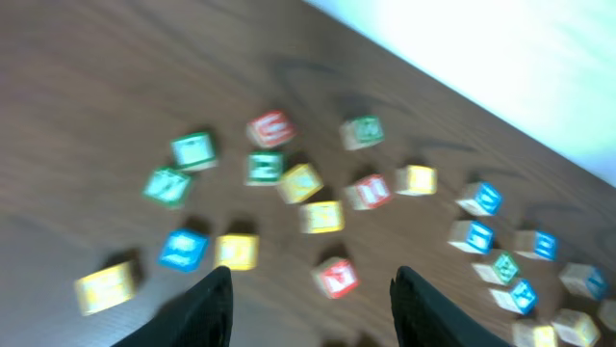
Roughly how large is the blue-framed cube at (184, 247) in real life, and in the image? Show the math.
Actual size ≈ 3.4 cm
Edges: (177, 269), (190, 230)
Apparent size = sqrt((190 - 177)^2 + (269 - 230)^2) = 41 px
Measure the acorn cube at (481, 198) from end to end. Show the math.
Actual size ≈ 4.1 cm
Edges: (471, 213), (491, 186)
Apparent size = sqrt((491 - 471)^2 + (213 - 186)^2) = 34 px
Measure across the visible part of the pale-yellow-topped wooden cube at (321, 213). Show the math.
Actual size ≈ 3.0 cm
Edges: (320, 201), (324, 231)
Apparent size = sqrt((324 - 320)^2 + (231 - 201)^2) = 30 px
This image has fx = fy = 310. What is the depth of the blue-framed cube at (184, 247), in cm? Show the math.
Depth = focal length * actual size / apparent size = 310 * 3.4 / 41 = 25.7 cm
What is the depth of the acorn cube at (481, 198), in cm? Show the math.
Depth = focal length * actual size / apparent size = 310 * 4.1 / 34 = 37.4 cm
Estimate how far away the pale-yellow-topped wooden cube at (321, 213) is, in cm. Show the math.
Depth = focal length * actual size / apparent size = 310 * 3.0 / 30 = 31.0 cm
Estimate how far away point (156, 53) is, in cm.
32.6
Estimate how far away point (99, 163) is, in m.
0.295
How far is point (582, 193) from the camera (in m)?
0.467
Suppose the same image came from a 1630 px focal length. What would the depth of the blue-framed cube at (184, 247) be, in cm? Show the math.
Depth = focal length * actual size / apparent size = 1630 * 3.4 / 41 = 135.2 cm
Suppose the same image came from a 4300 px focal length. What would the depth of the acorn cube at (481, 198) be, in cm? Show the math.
Depth = focal length * actual size / apparent size = 4300 * 4.1 / 34 = 518.5 cm
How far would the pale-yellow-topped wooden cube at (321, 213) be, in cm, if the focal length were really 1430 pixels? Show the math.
Depth = focal length * actual size / apparent size = 1430 * 3.0 / 30 = 143.0 cm
